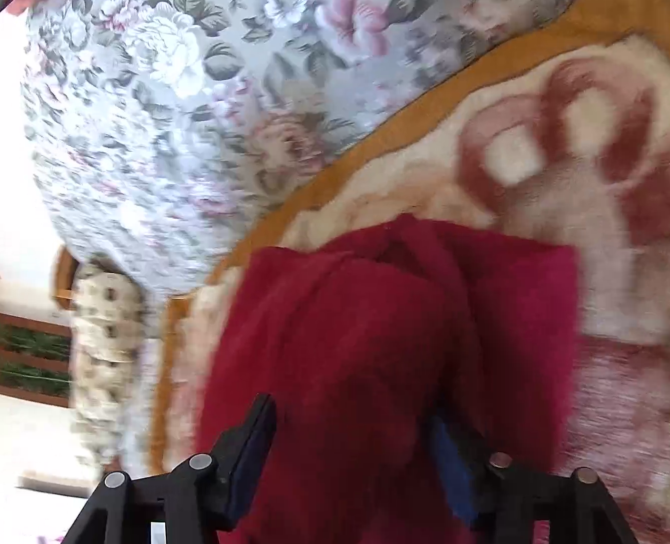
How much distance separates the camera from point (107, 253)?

633 mm.

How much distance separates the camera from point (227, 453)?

68 mm.

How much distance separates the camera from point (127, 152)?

400 mm.

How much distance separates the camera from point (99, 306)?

628 mm.

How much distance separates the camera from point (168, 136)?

379 mm.

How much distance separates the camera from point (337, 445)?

85 mm.

